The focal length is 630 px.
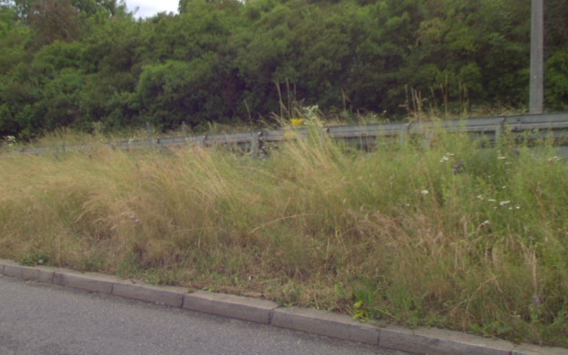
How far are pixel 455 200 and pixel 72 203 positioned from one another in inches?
214

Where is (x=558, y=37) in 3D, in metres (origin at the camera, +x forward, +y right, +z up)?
(22.60, 9.08, 4.59)

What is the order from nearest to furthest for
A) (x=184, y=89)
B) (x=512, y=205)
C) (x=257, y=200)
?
(x=512, y=205), (x=257, y=200), (x=184, y=89)

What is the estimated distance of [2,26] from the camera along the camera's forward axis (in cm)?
4995

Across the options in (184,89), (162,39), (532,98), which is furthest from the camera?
(162,39)

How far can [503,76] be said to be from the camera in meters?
22.7

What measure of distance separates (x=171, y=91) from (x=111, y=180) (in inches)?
815

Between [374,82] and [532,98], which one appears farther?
[374,82]

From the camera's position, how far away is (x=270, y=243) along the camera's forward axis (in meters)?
6.94

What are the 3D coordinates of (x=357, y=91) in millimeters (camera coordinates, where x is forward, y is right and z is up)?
(24981, 2786, 3229)

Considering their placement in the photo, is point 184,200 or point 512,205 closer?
point 512,205

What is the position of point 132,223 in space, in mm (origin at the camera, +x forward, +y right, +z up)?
(7927, -1923, -574)

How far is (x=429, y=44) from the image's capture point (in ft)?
75.4

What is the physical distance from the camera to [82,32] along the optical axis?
128 ft

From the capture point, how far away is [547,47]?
21.8m

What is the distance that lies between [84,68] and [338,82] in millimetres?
17011

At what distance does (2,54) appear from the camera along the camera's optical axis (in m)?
43.7

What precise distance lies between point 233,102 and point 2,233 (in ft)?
65.8

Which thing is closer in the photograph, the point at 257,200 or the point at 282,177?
the point at 257,200

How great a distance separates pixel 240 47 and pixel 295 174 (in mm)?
20637

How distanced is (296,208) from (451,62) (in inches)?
680

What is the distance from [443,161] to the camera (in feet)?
23.2

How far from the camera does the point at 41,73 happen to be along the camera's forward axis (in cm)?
3535
